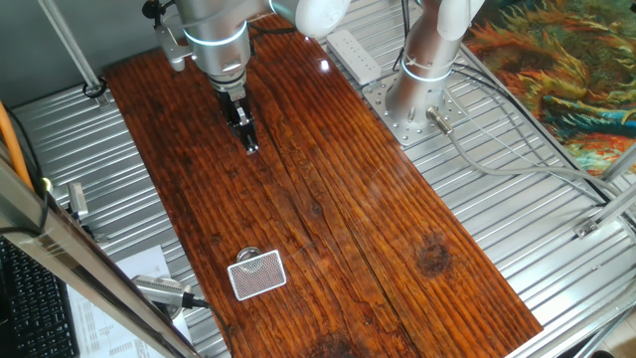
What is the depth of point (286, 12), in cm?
66.6
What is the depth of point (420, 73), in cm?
109.5
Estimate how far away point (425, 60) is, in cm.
105.7
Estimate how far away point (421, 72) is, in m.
1.091
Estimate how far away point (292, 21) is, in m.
0.671
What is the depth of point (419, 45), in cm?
103.6
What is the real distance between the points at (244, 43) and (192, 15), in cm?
10.9
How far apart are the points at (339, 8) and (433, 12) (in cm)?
35.4
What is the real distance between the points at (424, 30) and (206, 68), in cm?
50.4
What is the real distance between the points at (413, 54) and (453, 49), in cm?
8.9
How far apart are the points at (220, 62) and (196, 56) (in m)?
0.042
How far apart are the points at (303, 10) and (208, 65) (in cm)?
20.1
